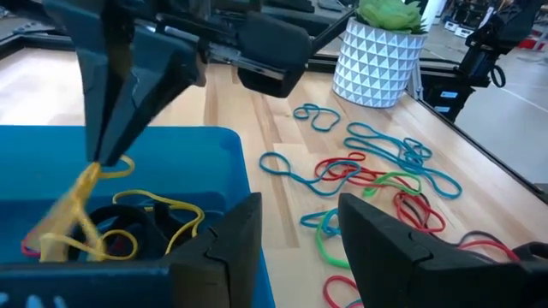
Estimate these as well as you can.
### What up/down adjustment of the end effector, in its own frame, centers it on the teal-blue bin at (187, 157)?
0.029 meters down.

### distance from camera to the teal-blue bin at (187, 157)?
Around 0.243 meters.

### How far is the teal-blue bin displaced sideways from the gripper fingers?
0.089 meters left.

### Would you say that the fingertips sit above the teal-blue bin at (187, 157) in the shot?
No.

